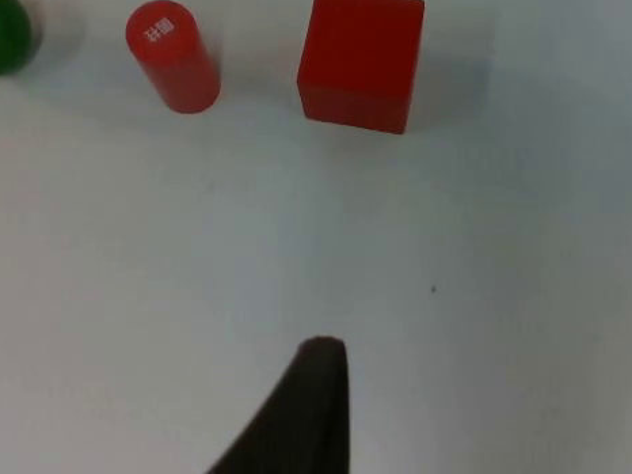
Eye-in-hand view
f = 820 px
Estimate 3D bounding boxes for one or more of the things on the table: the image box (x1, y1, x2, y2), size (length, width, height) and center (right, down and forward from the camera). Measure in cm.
- red cylinder: [126, 0, 221, 113]; [2.9, 2.7, 6.1]; [-6.0, -7.6, 37.0] cm

